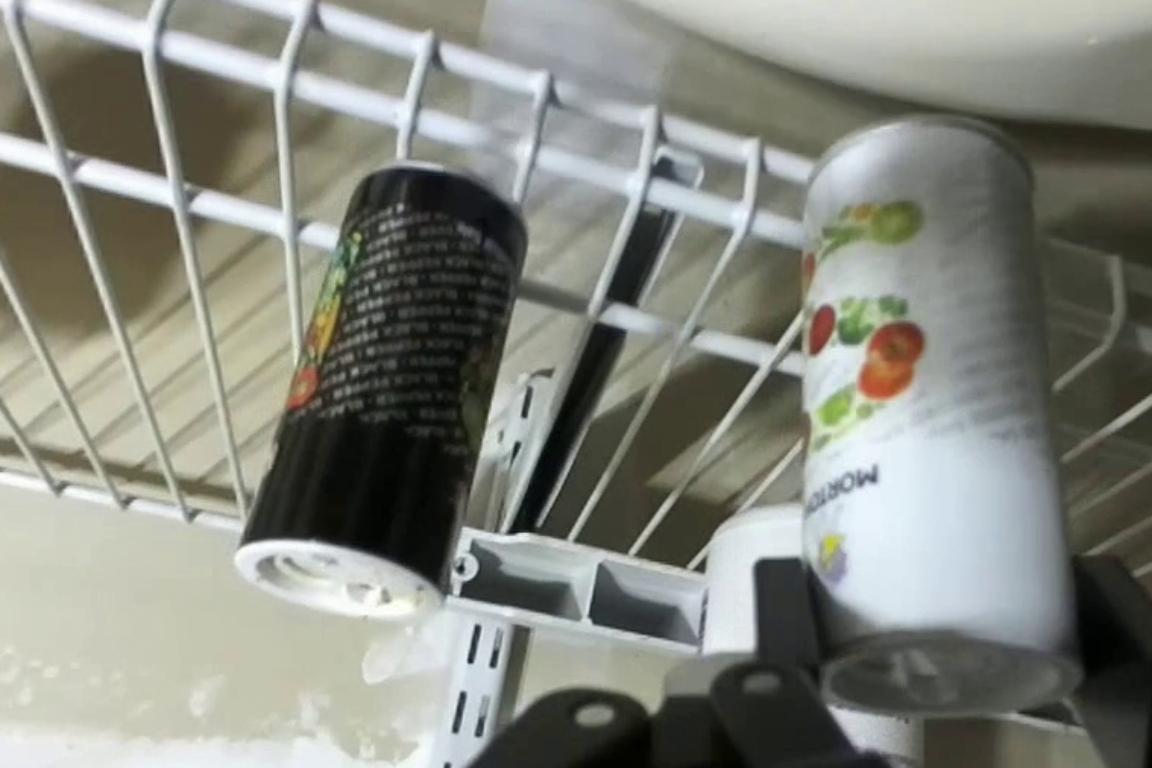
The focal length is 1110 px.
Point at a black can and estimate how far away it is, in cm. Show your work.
Position in the image: (402, 375)
Opposite edges: (329, 613), (461, 173)
Size in the image = √((461 - 329)² + (613 - 173)²) = 459 px
True size ≈ 10.0 cm
Depth = focal length × true size / size in the image = 1110 × 10.0 / 459 = 24.2 cm
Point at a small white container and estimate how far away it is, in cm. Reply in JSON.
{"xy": [934, 375], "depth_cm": 16.3}
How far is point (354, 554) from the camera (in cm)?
21.4
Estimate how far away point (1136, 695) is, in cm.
13.9
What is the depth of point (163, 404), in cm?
52.2
